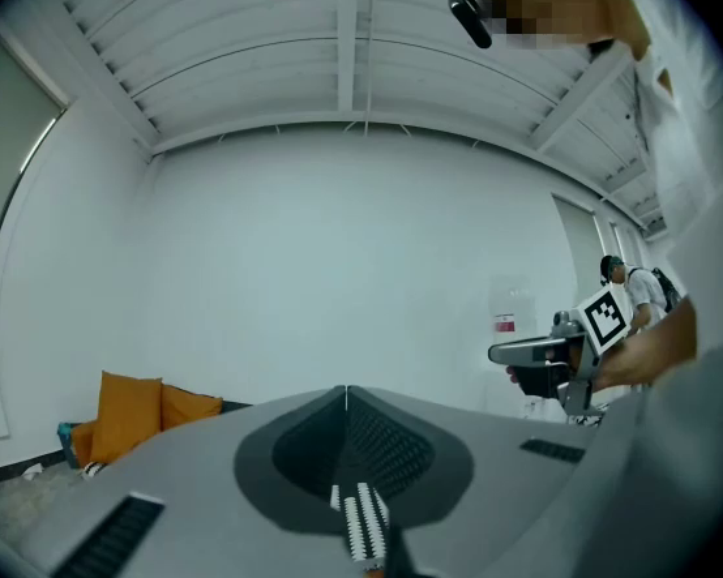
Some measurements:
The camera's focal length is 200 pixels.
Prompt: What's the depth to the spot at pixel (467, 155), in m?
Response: Roughly 1.39 metres

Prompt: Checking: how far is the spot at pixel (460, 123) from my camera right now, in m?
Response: Roughly 1.22 metres

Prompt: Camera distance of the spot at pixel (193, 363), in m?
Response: Roughly 0.91 metres

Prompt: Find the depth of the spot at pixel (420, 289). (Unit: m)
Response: Roughly 1.13 metres

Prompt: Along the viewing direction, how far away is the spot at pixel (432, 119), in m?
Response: Roughly 1.21 metres

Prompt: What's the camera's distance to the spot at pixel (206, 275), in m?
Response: Roughly 1.02 metres

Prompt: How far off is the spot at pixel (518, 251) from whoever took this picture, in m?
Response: Roughly 1.26 metres

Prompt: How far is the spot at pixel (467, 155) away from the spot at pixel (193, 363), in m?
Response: Roughly 2.55 metres

